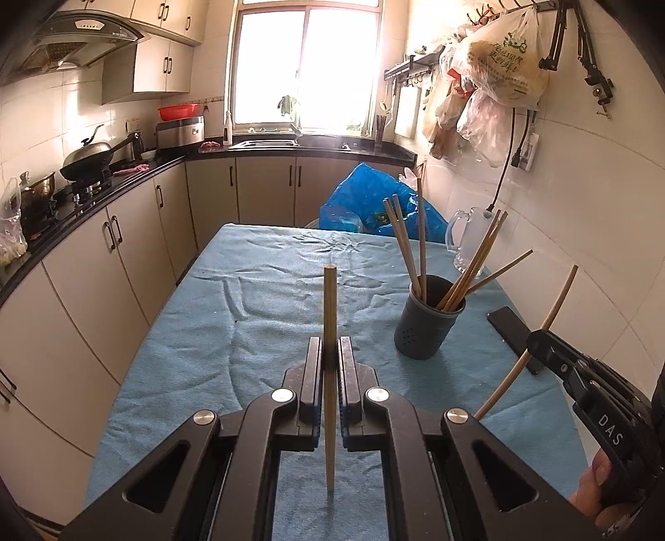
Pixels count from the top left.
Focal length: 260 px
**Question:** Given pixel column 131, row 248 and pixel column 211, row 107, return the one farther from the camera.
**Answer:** Pixel column 211, row 107.

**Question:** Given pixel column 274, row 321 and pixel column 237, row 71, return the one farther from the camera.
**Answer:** Pixel column 237, row 71.

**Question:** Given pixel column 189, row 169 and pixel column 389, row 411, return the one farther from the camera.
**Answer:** Pixel column 189, row 169.

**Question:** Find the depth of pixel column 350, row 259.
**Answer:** 0.550 m.

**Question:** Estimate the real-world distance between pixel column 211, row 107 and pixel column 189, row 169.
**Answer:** 0.683 m.

